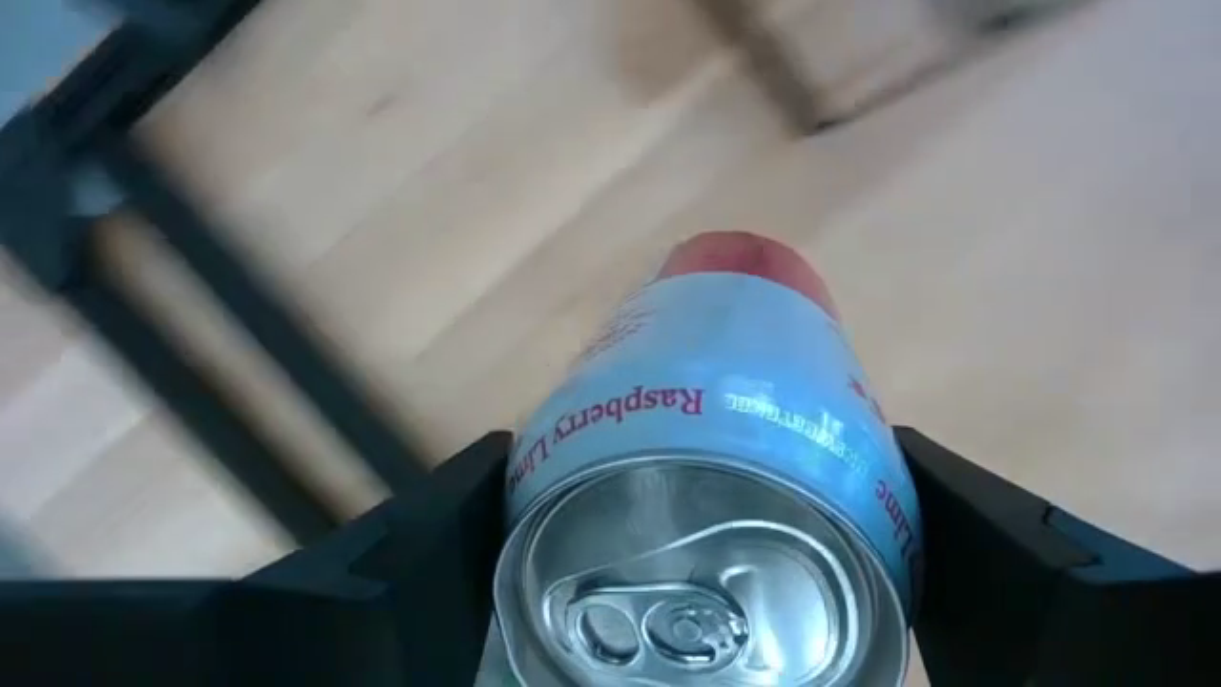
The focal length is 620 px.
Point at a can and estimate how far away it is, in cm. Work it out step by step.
Location: (706, 565)
Opposite edges: (509, 460), (900, 458)
Size in the image = sqrt((900 - 509)^2 + (460 - 458)^2) = 391 px
Physical size: about 5.3 cm
Distance = focal length * physical size / size in the image = 620 * 5.3 / 391 = 8.4 cm
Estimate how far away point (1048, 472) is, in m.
0.310
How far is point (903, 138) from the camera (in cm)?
28.4
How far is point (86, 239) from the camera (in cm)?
28.4
